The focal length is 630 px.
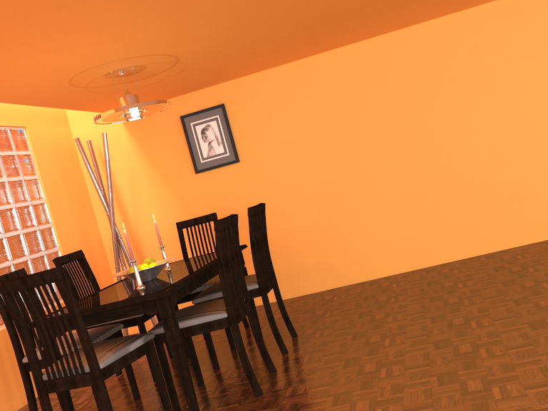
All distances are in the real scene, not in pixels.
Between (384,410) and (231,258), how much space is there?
102cm

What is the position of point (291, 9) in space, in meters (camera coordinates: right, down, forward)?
(0.09, -0.99, 3.19)

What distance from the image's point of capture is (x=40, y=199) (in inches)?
177

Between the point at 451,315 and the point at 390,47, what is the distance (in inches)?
84.1

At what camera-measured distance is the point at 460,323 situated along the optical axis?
3.03 m

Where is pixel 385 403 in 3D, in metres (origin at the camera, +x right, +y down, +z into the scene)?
(0.41, 0.73, 2.32)

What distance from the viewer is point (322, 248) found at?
475 centimetres

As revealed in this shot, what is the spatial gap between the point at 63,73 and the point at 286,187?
1.95 metres

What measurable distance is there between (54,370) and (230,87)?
110 inches

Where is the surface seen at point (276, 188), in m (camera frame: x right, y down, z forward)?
(0.02, -0.13, 4.78)

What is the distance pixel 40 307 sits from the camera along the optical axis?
2447 mm

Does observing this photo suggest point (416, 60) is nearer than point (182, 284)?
No

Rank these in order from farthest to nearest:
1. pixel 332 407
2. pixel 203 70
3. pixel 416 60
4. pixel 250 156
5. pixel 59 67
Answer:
pixel 250 156 > pixel 416 60 > pixel 203 70 > pixel 59 67 > pixel 332 407

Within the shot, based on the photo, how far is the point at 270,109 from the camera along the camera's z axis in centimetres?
473

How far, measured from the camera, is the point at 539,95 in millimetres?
4316

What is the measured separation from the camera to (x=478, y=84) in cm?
439

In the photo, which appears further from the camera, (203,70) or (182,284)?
(203,70)

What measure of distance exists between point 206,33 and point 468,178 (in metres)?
2.24

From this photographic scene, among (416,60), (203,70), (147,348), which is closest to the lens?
(147,348)

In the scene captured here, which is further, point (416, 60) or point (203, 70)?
point (416, 60)

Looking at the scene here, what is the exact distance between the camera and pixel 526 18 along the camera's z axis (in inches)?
169

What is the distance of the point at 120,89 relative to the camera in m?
4.07

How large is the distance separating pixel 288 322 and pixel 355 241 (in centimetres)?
125
